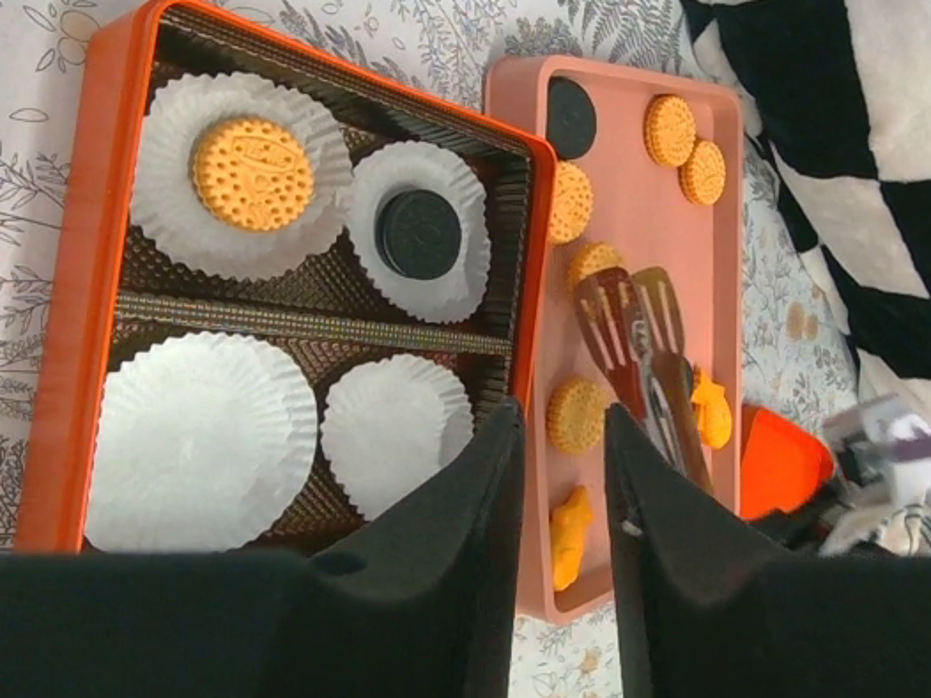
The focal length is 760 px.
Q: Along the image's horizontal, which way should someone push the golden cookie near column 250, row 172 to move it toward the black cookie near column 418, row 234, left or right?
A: right
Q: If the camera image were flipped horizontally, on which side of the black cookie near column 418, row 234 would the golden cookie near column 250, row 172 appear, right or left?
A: right
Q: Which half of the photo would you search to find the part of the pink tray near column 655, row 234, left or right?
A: right
